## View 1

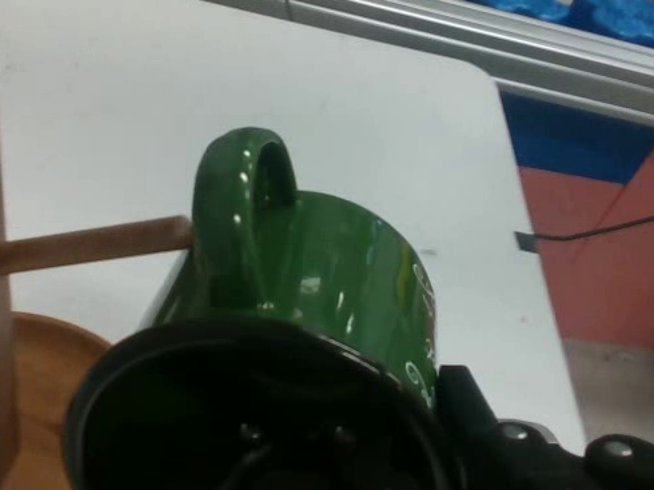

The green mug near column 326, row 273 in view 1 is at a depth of 15.6 cm.
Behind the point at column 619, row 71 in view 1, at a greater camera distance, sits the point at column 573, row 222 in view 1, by 28.3 cm.
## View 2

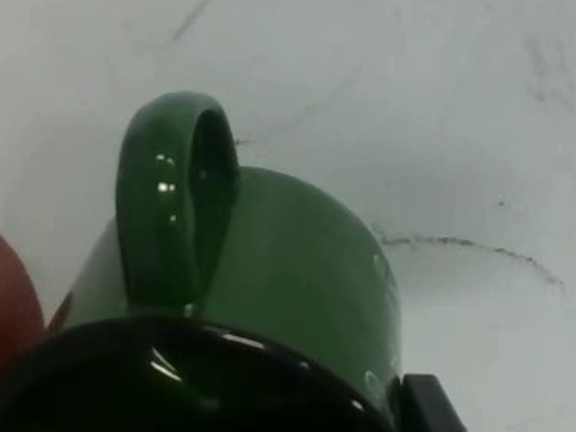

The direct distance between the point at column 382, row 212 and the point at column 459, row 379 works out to 5.2 cm.
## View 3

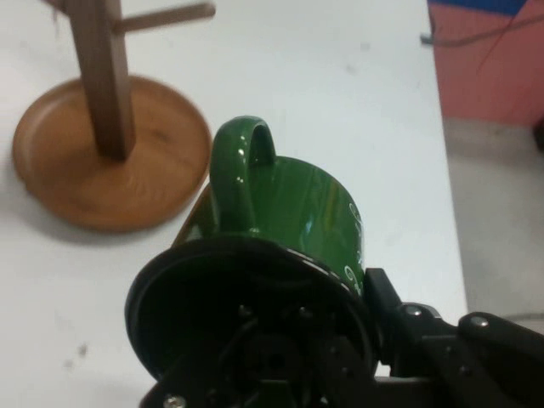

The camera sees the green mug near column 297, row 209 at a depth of 15.7 cm.
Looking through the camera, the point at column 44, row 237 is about 38.2 cm away.
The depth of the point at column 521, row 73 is 132.7 cm.
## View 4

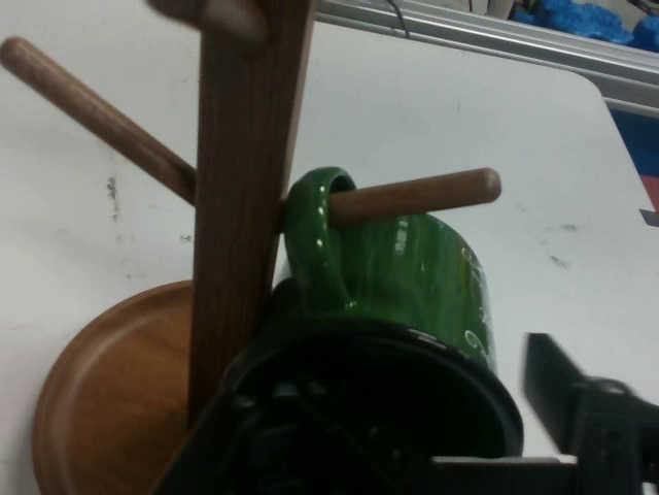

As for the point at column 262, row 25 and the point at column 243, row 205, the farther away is the point at column 243, row 205.
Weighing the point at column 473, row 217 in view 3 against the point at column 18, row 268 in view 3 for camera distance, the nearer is the point at column 18, row 268 in view 3.
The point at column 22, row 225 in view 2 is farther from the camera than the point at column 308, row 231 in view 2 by 11.0 cm.
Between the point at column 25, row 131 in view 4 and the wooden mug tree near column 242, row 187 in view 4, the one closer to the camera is the wooden mug tree near column 242, row 187 in view 4.
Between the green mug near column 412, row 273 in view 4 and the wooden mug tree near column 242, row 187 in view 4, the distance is 5.9 cm.
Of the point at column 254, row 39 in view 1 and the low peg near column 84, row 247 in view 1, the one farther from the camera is the point at column 254, row 39 in view 1.
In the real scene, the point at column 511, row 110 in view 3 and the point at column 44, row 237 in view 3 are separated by 140.2 cm, point to point.
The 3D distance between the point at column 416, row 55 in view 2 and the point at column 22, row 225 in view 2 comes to 12.7 cm.
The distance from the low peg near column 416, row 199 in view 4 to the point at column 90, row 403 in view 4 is 18.5 cm.
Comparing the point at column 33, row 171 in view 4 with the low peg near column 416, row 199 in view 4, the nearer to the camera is the low peg near column 416, row 199 in view 4.
